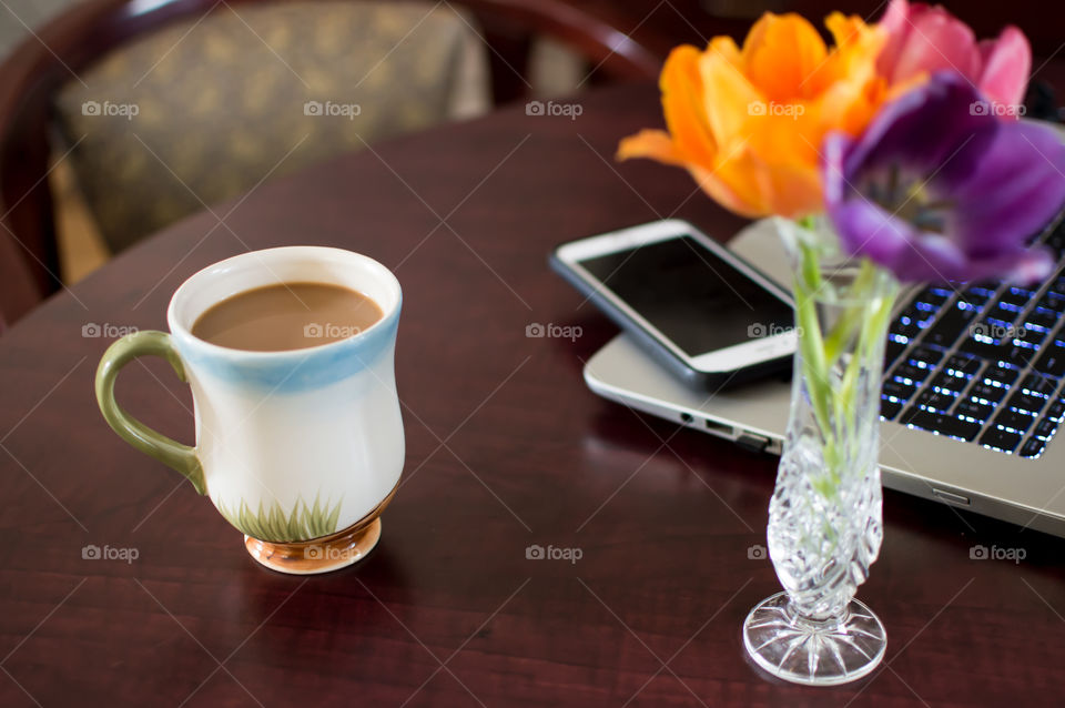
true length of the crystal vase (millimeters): 142
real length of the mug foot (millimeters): 49
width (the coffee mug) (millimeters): 91
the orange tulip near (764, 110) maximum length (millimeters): 83
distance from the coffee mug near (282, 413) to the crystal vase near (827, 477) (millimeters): 191
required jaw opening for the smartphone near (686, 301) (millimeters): 61
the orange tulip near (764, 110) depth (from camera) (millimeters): 472
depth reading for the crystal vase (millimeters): 534
